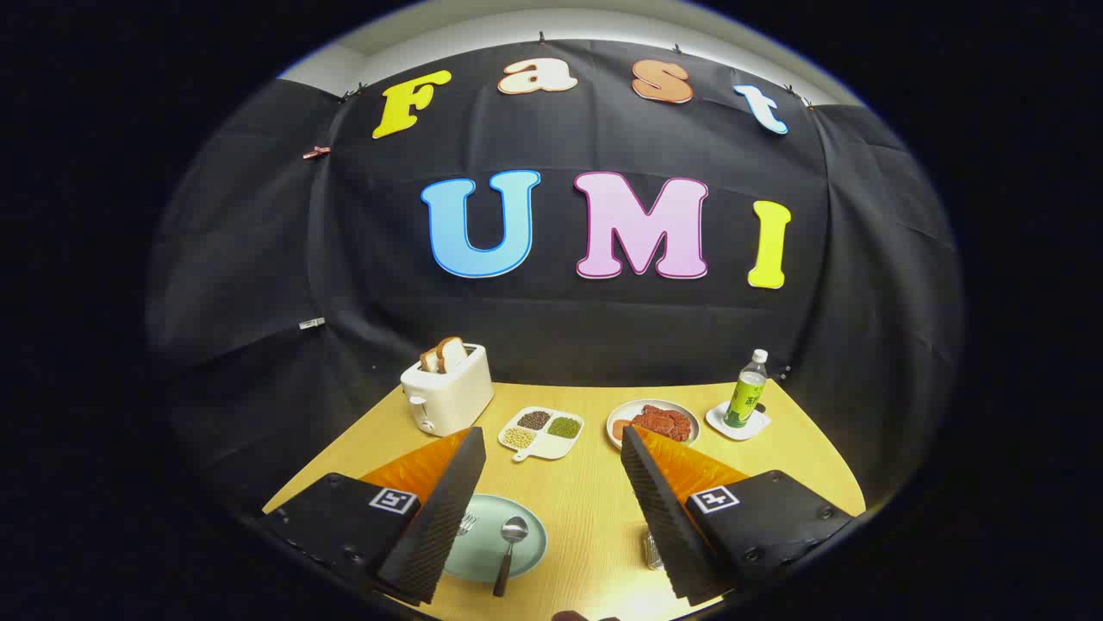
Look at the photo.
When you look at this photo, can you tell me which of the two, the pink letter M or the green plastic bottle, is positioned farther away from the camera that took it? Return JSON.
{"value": "pink letter M"}
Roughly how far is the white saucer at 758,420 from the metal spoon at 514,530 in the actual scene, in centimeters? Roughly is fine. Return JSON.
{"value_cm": 58}
